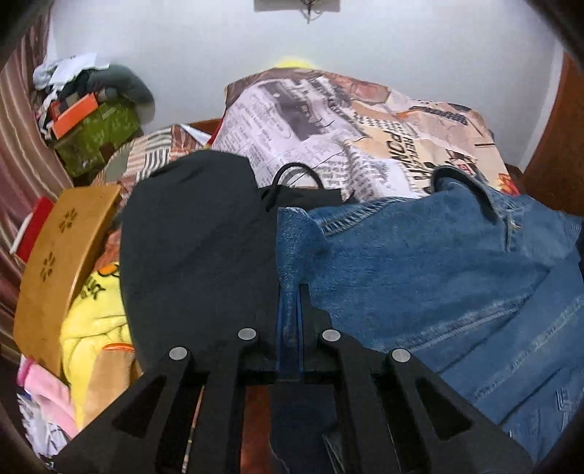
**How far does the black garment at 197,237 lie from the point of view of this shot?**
7.8 inches

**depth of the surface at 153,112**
41.6 inches

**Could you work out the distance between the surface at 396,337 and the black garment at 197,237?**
7.3 inches

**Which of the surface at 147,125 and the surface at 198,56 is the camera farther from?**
The surface at 147,125

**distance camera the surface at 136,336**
6.2 inches

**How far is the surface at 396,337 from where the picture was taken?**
4.9 inches

